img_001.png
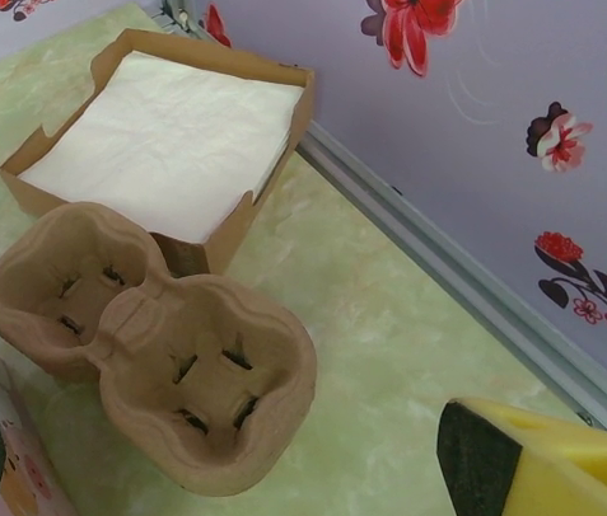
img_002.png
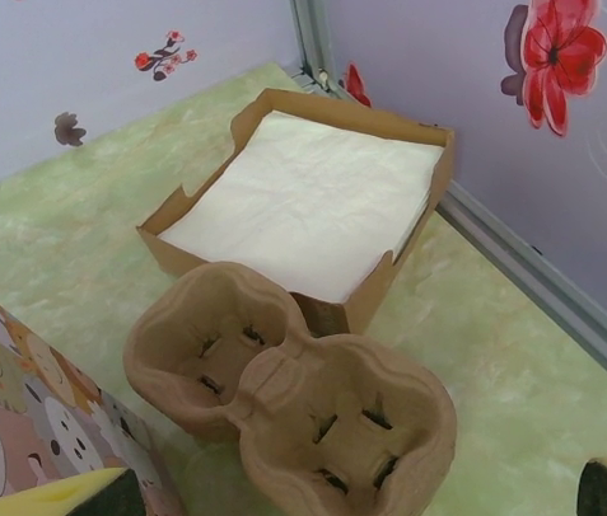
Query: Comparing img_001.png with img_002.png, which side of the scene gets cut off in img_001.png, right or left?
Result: Left
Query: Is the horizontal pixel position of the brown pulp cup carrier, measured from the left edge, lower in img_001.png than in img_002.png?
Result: Yes
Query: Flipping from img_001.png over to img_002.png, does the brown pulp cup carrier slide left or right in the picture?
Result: Right
